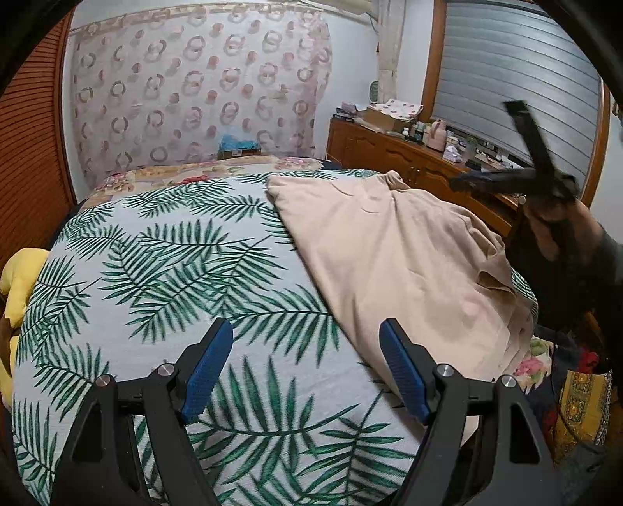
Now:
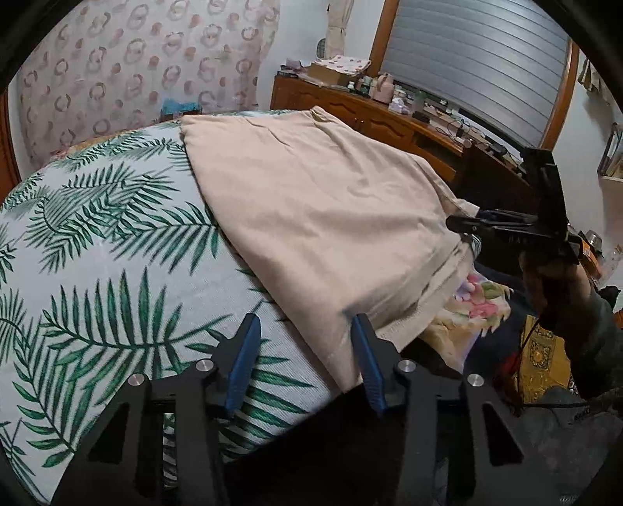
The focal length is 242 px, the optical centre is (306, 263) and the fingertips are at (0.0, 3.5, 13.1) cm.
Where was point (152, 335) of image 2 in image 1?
[287, 424]
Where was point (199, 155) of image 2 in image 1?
[298, 226]
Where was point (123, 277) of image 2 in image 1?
[245, 364]
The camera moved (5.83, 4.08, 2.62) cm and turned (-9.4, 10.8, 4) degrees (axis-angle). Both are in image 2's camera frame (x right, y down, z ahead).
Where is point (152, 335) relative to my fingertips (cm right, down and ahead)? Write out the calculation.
Match in image 1: (287, 424)
Lens distortion: too large to triangulate
Depth by eye ~ 11.6 cm
Right of the camera ~ -9.0 cm
Down from the camera ~ 4.3 cm
Offset = (right, down, depth) - fingertips = (-9.0, 4.3, 11.6) - (0.0, 3.5, 13.1) = (-9.0, 0.8, -1.5) cm
Would closing now pinch that exact spot? no
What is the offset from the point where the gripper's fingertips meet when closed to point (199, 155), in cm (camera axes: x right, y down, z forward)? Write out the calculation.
Match in image 1: (298, 226)
Lens distortion: too large to triangulate
Depth by eye ~ 23.9 cm
Right of the camera ~ -12.3 cm
Down from the camera ~ -12.4 cm
Offset = (right, down, depth) - fingertips = (-12.3, -12.4, 23.9) - (0.0, 3.5, 13.1) = (-12.3, -15.9, 10.8) cm
Would closing now pinch that exact spot? no
